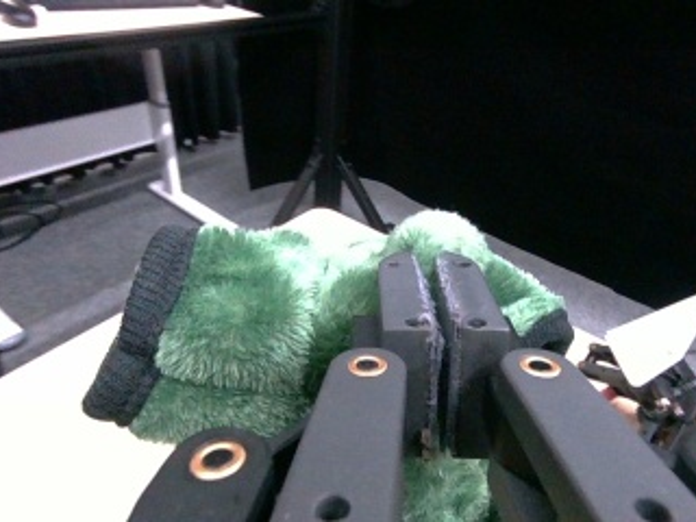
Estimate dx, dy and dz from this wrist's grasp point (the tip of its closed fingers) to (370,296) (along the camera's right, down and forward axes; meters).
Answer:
(-0.012, 0.002, 0.010)

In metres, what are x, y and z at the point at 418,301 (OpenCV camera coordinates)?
(0.014, 0.008, 0.089)

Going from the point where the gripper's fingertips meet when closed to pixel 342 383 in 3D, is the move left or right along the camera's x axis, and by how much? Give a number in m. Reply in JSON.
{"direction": "left", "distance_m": 0.019}

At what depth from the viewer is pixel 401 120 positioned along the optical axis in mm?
1577

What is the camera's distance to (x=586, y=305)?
156.3 cm

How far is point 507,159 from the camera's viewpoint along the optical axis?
1376 millimetres

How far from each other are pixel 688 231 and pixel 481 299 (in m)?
1.34

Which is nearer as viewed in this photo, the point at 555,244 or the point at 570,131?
the point at 570,131

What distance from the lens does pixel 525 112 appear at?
1277 mm

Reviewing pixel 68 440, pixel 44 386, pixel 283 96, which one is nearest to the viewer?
pixel 68 440

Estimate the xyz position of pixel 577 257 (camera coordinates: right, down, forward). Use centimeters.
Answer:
(68.8, -1.0, 136.5)

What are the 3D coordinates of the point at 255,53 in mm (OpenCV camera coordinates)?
(-290, -658, 1517)

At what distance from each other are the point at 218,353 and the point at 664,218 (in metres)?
1.35

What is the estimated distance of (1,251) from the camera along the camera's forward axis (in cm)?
168.3

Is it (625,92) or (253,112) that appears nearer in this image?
(625,92)

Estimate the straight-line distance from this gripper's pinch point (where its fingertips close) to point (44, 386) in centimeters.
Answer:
45.4

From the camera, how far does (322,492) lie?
0.05 meters

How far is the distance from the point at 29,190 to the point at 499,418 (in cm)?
230.7

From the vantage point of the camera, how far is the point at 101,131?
168.6 centimetres

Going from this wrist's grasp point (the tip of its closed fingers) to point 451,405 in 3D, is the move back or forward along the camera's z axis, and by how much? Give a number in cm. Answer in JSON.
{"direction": "back", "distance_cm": 2.9}

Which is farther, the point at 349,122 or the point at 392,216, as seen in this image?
the point at 392,216

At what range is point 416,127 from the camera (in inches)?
60.78

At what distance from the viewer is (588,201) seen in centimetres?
126.9

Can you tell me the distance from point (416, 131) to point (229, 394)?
1.53m

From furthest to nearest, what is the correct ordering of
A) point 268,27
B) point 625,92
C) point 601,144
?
1. point 268,27
2. point 601,144
3. point 625,92

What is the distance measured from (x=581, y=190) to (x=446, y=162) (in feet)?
1.43

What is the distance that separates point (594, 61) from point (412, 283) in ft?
4.18
